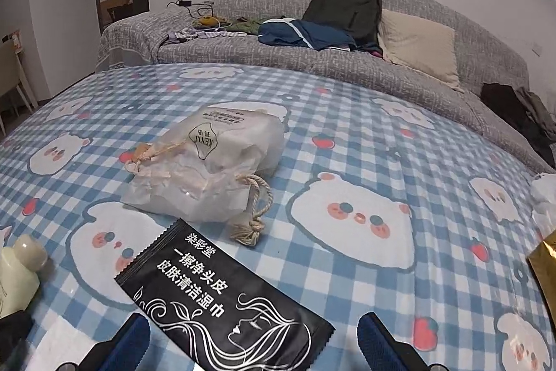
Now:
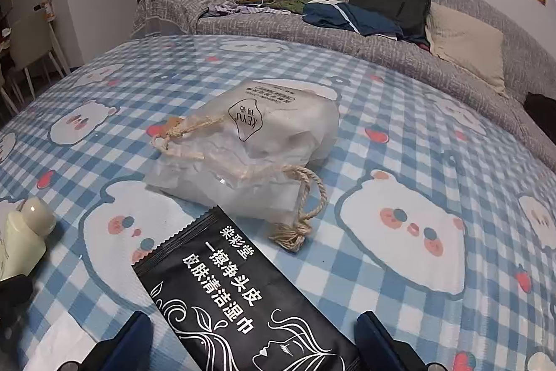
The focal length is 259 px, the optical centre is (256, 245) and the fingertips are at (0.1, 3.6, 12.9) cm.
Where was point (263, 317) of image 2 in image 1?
[231, 302]
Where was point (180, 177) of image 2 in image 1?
[151, 193]
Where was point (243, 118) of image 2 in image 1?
[201, 140]
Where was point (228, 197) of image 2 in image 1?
[193, 207]
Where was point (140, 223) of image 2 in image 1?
[120, 237]
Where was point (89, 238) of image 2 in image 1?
[76, 253]
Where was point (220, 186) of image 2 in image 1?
[186, 198]
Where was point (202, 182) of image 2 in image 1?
[170, 196]
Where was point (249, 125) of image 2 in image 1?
[207, 145]
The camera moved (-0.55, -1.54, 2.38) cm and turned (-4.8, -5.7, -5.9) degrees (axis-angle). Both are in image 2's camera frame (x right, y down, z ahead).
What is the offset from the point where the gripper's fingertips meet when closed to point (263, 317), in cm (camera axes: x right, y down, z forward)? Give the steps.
Same point in image 1: (231, 302)
Lens distortion: small
With the camera's turn undone = (231, 302) rotated by (4.8, 5.7, 5.9) degrees = (252, 278)
Shift in y = 278 - 317 = -39 px
Pixels from centre = 278 - 245 = 33 px
Depth = (focal length · move down - pixels from centre · move ahead) / shift = (259 · (-1.54) - 33 · 2.38) / (-39) = (-398.86 - 78.54) / (-39) = -477.4 / (-39) = 12.2 cm
Right of the camera = (x - centre x) · depth / focal length = (263 - 256) · 12.2 / 259 = 0.3 cm
Down from the camera = (y - centre y) · depth / focal length = (317 - 245) · 12.2 / 259 = 3.4 cm
Offset = (right, down, depth) - fingertips = (0.3, 3.4, 12.2) - (0.1, 3.6, 12.9) = (0.2, -0.2, -0.7) cm
Between the fingers? yes
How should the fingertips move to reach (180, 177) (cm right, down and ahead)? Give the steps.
Same point in image 1: (151, 193)
Lens distortion: too large to triangulate
Depth ≈ 14.5 cm
Right of the camera ≈ -4.5 cm
Down from the camera ≈ -4.0 cm
Offset = (right, down, depth) - fingertips = (-4.5, -4.0, 14.5) - (0.1, 3.6, 12.9) = (-4.6, -7.6, 1.6) cm
Between the fingers? no
